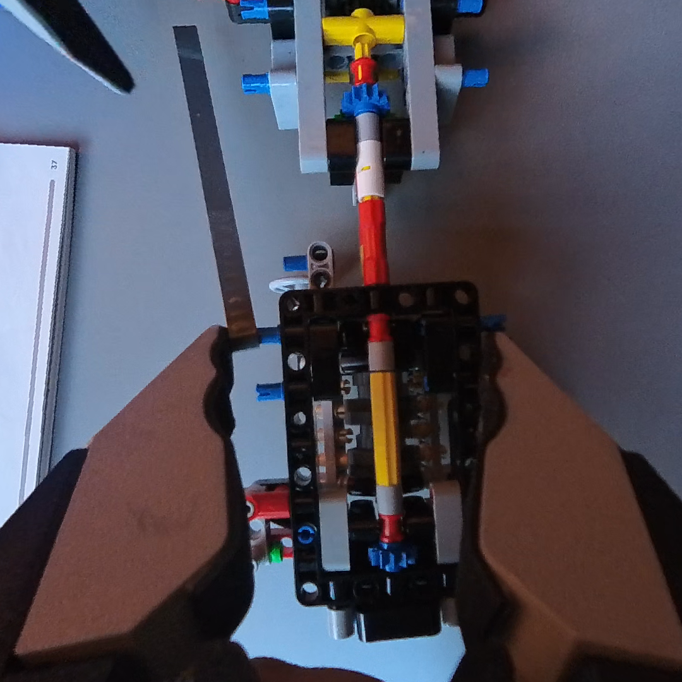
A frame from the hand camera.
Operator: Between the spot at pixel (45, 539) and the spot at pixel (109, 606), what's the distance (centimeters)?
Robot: 1.7 cm
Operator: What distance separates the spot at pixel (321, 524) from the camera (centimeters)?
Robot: 13.5 cm
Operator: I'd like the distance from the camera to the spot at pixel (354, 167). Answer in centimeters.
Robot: 15.1 cm
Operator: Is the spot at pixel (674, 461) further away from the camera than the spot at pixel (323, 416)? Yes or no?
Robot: yes
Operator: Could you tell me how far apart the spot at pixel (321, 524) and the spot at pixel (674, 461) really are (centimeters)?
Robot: 12.9 cm
